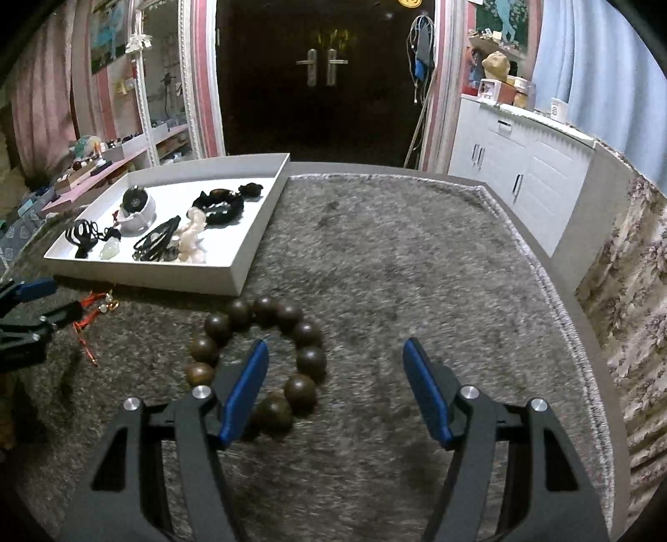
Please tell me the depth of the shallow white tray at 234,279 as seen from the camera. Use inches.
7.1
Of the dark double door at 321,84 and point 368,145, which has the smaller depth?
dark double door at 321,84
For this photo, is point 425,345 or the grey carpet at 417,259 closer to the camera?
point 425,345
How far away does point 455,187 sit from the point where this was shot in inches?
14.2
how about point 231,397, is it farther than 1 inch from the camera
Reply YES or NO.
YES
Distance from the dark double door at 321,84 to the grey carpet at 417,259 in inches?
65.7
